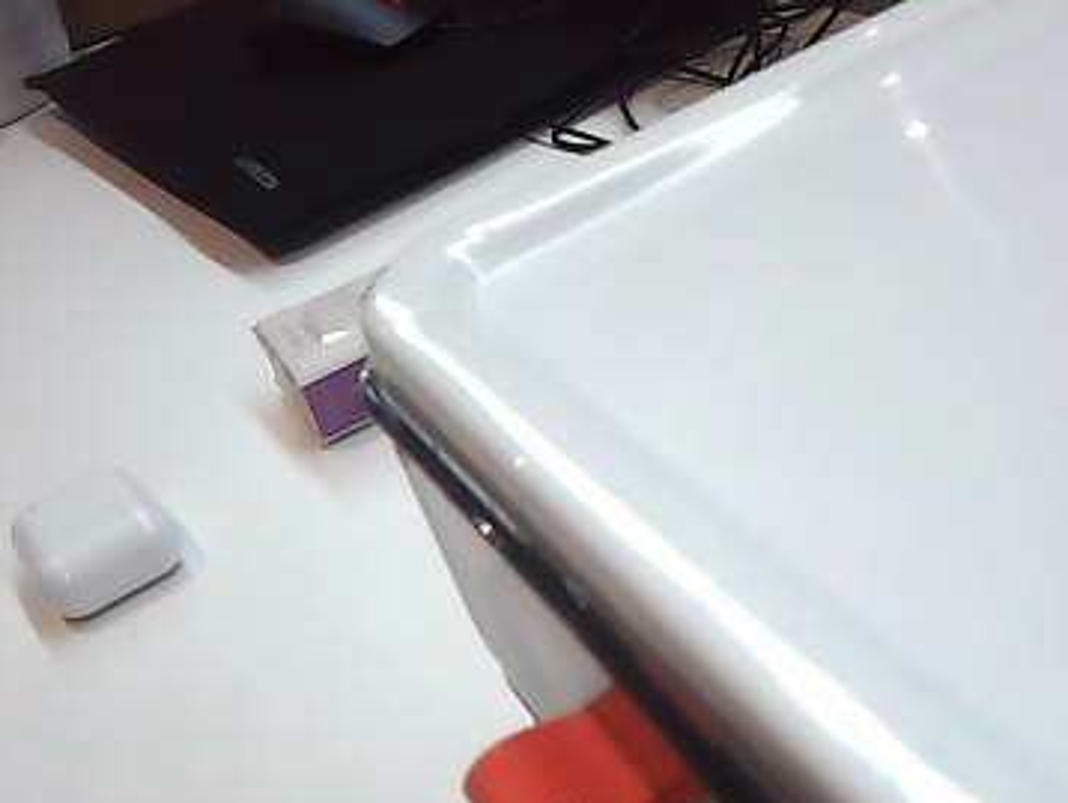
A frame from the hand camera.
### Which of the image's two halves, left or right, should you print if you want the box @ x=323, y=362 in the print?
left

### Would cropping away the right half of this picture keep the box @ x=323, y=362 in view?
yes

